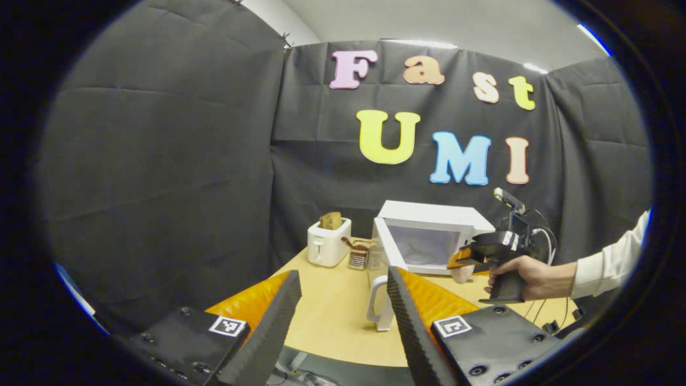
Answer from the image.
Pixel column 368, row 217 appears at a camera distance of 114.6 centimeters.
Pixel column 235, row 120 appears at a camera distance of 84.5 centimeters.
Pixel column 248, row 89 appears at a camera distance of 87.4 centimeters.
